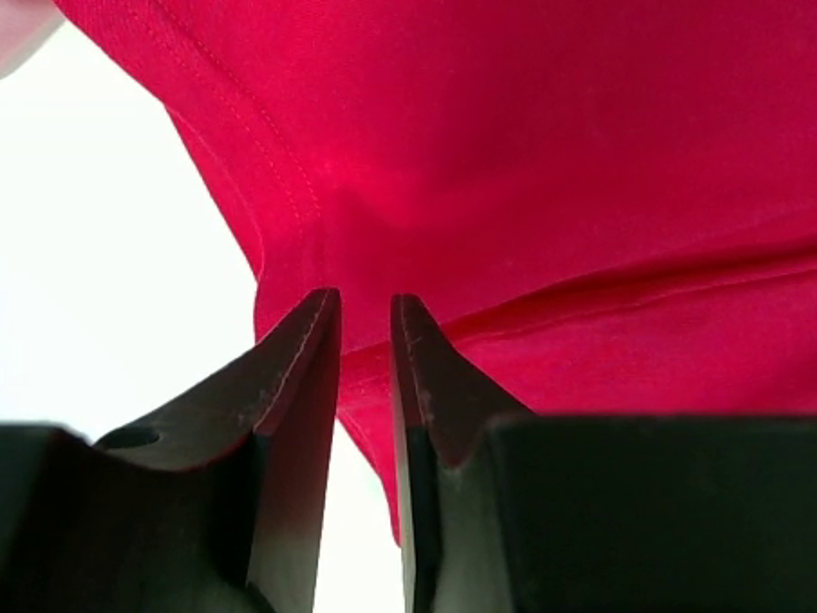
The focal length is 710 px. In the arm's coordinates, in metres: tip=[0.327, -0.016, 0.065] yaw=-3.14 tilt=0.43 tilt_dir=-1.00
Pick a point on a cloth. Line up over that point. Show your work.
Cloth: pixel (591, 67)
Where the gripper would land: (407, 214)
Error right in the image ~ 0.041 m
Error up in the image ~ 0.043 m
Image right, in the arm's axes = (cos(yaw), sin(yaw)) = (cos(-3.14), sin(-3.14)) = (-1.000, -0.002)
Image up, in the arm's axes = (-sin(yaw), cos(yaw)) = (0.002, -1.000)
Move = error right * image right + error up * image up = 0.041 * (-1.000, -0.002) + 0.043 * (0.002, -1.000) = (-0.041, -0.043) m
Target = tip + move = (0.327, -0.016) + (-0.041, -0.043) = (0.286, -0.059) m
Length of the move = sqrt((-0.041)**2 + (-0.043)**2) = 0.059 m
Already lined up (within 0.02 m)? 0.059 >= 0.02, so no
